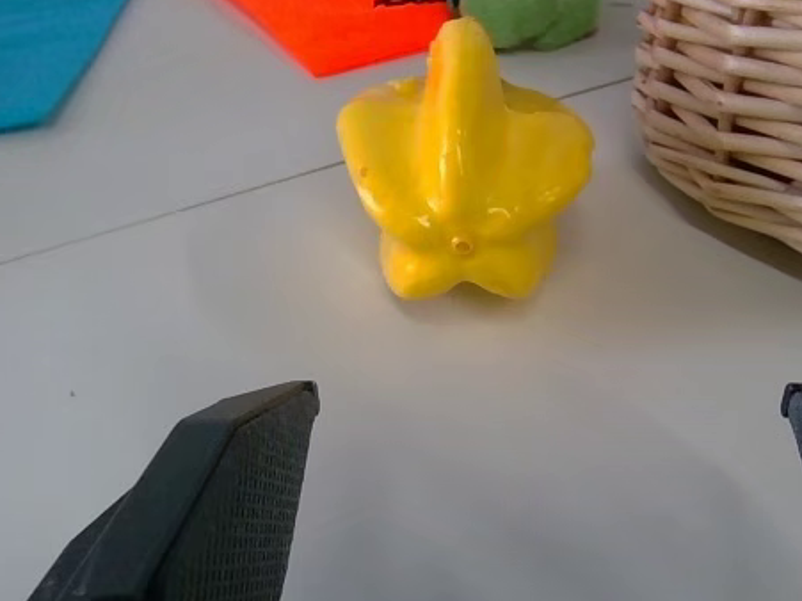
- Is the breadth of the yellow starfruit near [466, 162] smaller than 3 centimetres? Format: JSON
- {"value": false}
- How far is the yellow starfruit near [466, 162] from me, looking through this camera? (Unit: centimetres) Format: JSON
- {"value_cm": 17.3}
